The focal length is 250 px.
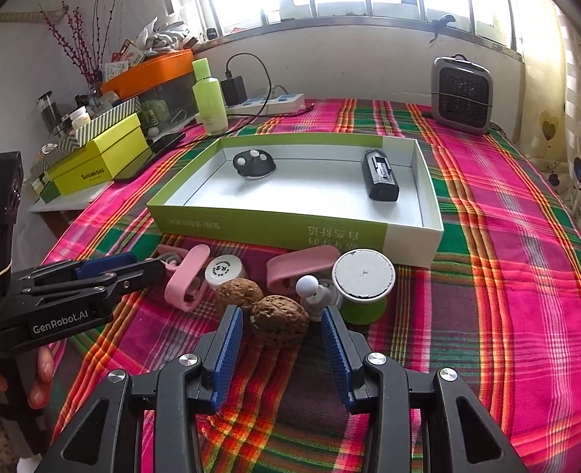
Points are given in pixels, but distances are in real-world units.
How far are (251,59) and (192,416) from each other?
745 mm

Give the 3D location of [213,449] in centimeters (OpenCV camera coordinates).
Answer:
(-3.9, 11.1, 8.8)

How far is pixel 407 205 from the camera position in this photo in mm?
202

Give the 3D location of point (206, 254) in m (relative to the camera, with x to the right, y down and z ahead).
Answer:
(-0.058, 0.012, 0.163)

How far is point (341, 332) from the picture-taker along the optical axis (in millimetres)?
93

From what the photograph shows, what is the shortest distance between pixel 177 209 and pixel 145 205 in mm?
131

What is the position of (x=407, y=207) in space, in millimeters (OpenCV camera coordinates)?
(104, -27, 200)

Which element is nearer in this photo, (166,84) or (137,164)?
(137,164)

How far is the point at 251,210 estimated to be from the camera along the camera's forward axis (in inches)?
6.48

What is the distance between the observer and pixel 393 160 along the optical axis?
0.813 ft

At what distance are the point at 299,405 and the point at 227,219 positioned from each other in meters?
0.134

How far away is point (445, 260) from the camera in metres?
0.155

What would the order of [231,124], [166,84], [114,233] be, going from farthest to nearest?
[166,84], [231,124], [114,233]

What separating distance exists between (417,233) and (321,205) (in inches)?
3.90

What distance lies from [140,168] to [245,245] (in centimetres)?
30.2

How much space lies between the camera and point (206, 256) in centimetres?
16.3

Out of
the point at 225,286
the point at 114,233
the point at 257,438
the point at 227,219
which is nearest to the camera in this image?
the point at 257,438

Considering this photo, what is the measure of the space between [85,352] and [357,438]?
20.9 cm

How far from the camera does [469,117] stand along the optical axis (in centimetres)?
30.5

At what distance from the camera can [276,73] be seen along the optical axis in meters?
0.570

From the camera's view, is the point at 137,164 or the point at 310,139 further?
the point at 137,164

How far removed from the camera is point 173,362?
0.070 m
